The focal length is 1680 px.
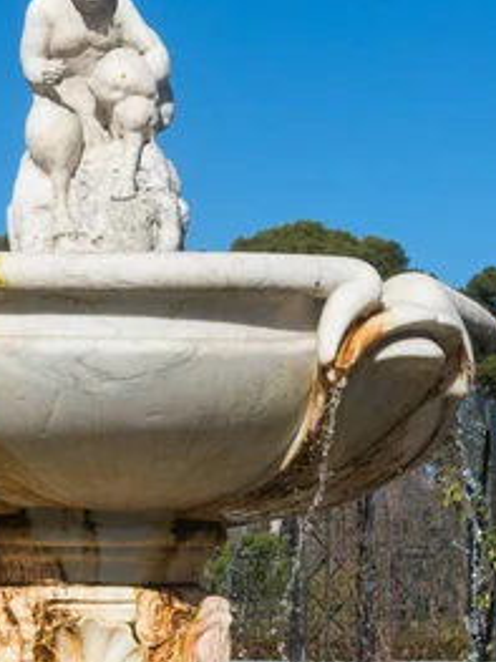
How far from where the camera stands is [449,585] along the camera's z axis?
1329 inches

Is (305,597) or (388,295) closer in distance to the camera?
(388,295)

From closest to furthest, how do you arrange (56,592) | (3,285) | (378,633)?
1. (3,285)
2. (56,592)
3. (378,633)

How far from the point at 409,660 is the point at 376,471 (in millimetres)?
23402

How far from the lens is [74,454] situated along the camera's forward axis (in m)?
3.12

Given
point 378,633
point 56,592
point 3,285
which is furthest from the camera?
point 378,633

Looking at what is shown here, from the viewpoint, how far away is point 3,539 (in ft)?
11.5

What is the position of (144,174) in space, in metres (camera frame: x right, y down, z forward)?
(-0.25, -0.37, 4.04)

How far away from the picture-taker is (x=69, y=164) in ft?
13.2

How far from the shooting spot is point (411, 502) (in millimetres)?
32936

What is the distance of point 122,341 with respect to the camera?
116 inches

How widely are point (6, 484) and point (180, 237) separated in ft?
3.43

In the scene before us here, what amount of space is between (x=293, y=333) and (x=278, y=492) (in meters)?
0.53

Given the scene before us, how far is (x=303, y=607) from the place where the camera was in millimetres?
18390

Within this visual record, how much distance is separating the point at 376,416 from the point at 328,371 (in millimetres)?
262

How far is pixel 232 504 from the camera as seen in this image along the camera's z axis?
3.53 meters

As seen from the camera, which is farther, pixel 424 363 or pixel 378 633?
pixel 378 633

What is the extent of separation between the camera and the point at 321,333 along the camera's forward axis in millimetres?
3103

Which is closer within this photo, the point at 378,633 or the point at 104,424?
the point at 104,424

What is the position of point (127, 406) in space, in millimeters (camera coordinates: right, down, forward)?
(-217, 135, 3018)

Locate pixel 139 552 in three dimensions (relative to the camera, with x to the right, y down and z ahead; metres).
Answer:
(-0.22, 0.46, 3.47)

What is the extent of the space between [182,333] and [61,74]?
1.29 m

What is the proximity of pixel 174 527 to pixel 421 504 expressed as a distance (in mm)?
31001
